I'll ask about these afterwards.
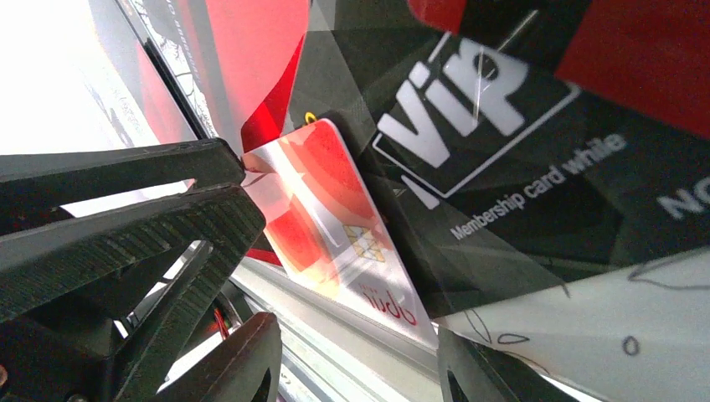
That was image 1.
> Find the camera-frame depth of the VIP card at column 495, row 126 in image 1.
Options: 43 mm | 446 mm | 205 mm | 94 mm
43 mm
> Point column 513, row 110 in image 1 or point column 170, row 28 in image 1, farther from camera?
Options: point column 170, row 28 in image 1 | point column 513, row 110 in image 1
point column 170, row 28 in image 1
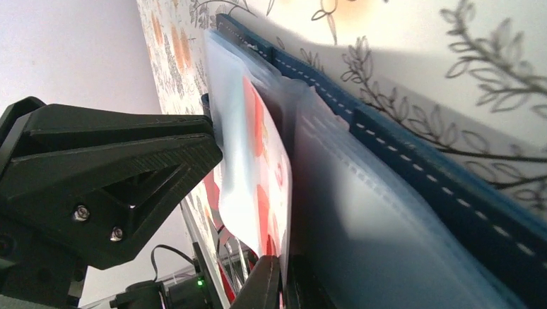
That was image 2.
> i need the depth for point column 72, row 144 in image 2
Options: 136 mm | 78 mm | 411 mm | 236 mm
136 mm
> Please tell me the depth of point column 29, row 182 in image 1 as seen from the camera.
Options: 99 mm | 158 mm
99 mm
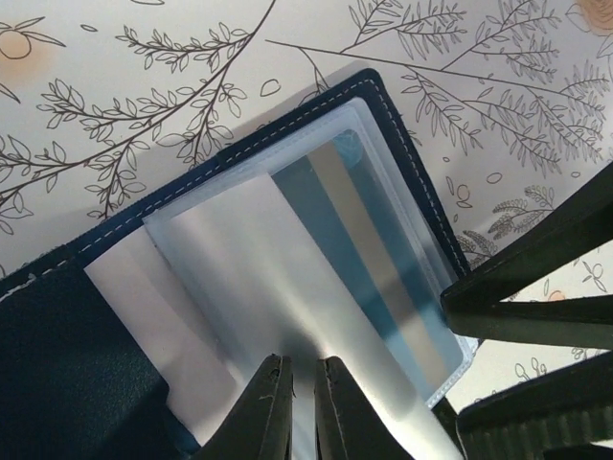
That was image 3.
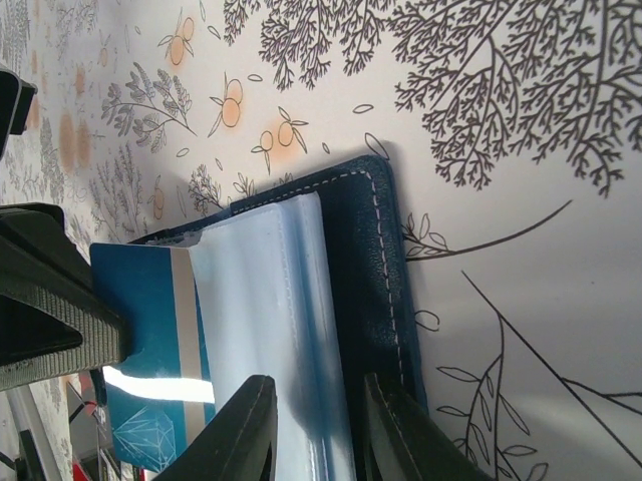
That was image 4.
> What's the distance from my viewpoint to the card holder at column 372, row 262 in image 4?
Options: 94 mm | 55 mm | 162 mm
94 mm
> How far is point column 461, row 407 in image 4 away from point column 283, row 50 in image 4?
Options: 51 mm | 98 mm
98 mm
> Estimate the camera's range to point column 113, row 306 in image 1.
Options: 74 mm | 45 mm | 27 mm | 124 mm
124 mm
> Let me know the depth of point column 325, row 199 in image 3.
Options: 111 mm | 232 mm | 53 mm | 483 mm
111 mm
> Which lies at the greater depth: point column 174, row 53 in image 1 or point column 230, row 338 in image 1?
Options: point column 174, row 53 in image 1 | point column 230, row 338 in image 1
point column 174, row 53 in image 1
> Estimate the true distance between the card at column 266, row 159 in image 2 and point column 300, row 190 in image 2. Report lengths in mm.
14 mm.
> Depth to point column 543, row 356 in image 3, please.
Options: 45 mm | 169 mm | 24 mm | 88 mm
169 mm
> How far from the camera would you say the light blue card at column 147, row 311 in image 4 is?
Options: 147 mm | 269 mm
147 mm
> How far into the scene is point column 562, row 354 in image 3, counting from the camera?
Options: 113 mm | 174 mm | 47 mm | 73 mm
174 mm
